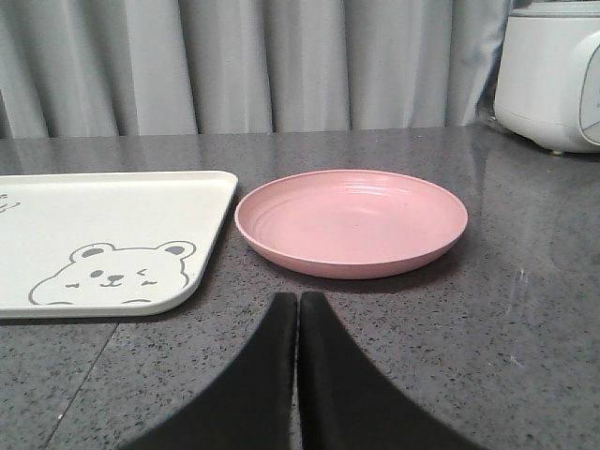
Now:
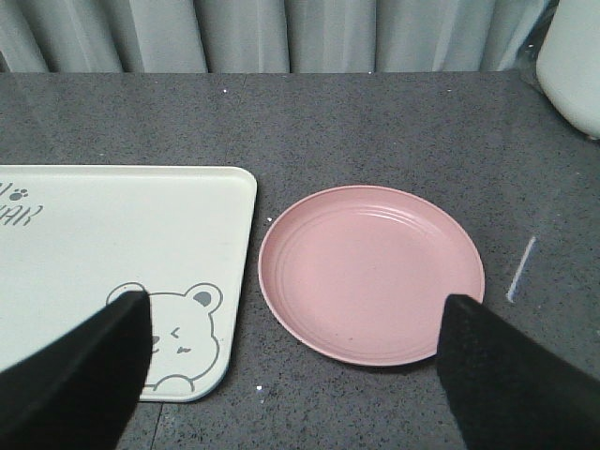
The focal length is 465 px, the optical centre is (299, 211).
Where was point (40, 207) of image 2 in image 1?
[18, 203]
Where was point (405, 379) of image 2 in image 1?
[393, 296]
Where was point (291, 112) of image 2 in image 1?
[273, 150]
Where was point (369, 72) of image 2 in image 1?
[346, 130]
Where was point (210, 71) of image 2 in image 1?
[200, 133]
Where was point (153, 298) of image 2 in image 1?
[121, 252]
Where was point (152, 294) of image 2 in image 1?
[121, 249]
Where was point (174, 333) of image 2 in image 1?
[141, 272]
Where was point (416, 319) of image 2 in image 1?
[402, 251]
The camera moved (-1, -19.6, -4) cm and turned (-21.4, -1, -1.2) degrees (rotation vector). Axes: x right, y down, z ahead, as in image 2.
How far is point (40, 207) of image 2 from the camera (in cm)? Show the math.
In image 1: (18, 203)
Lens distortion: small
Without the rotation = (18, 203) rotated by (21.4, 1, 1.2) degrees = (8, 14)
Parallax in y = 14 - 207 = -193 px
Pixels from centre = 14 - 211 = -197 px
Depth = (focal length × move down - pixels from centre × move ahead) / parallax = (465 × (-19.6) - (-197) × (-4)) / (-193) = (-9114 - 788) / (-193) = -9902 / (-193) = 51.3 cm
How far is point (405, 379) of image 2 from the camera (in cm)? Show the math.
In image 1: (393, 296)
Lens distortion: small
Without the rotation = (393, 296) rotated by (21.4, 1, 1.2) degrees = (402, 122)
Parallax in y = 122 - 379 = -257 px
Pixels from centre = 122 - 211 = -89 px
Depth = (focal length × move down - pixels from centre × move ahead) / parallax = (465 × (-19.6) - (-89) × (-4)) / (-257) = (-9114 - 356) / (-257) = -9470 / (-257) = 36.8 cm
